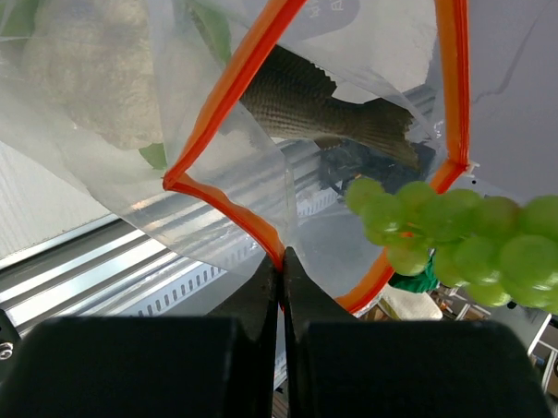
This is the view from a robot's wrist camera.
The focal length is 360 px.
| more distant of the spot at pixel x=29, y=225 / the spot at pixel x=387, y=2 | spot at pixel x=387, y=2 |
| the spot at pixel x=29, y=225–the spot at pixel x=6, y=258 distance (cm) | 3.1 |
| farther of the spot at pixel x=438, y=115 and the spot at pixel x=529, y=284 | spot at pixel x=438, y=115 |
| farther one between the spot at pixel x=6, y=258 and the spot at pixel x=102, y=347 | spot at pixel x=6, y=258 |
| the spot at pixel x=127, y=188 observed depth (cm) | 30.4 |
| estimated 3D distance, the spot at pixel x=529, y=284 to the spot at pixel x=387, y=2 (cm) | 50.8 |
